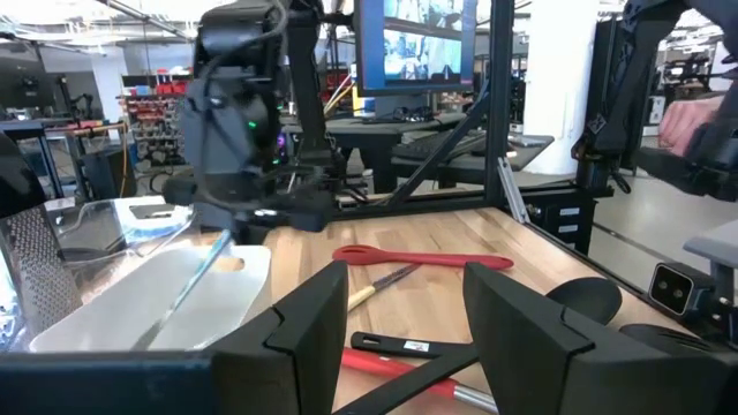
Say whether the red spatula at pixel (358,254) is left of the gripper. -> yes
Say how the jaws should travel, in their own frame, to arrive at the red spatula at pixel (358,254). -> left by 28 mm, down by 146 mm, forward by 306 mm
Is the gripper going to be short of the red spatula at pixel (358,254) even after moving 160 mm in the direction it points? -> yes
